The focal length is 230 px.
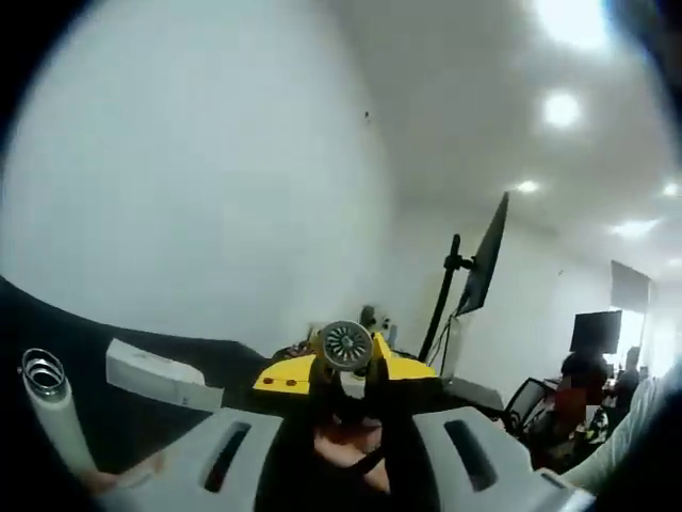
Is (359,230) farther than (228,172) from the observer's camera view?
Yes

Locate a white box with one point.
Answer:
(160, 376)

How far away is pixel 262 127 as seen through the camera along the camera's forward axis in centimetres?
70.3

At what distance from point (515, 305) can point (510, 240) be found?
28.19 inches

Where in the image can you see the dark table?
[75,331]

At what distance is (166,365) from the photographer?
28.5 cm

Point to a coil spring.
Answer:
(48, 394)

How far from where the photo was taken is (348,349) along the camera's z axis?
0.113 meters

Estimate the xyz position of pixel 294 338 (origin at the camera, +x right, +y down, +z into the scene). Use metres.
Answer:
(-0.288, 0.469, 1.207)

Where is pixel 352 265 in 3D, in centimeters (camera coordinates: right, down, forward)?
(5.4, 6.6, 170.8)

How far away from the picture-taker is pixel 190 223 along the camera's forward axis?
557 mm

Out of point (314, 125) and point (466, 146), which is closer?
point (314, 125)

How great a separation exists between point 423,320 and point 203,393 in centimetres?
218.8

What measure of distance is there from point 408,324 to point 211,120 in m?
2.298

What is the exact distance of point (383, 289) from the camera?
2386 millimetres

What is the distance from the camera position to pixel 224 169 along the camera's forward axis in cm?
61.8

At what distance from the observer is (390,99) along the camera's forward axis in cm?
135.5

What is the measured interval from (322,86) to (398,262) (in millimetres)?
1900

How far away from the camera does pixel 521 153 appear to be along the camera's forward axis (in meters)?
1.258

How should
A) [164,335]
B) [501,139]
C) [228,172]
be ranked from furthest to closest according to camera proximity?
[501,139]
[228,172]
[164,335]
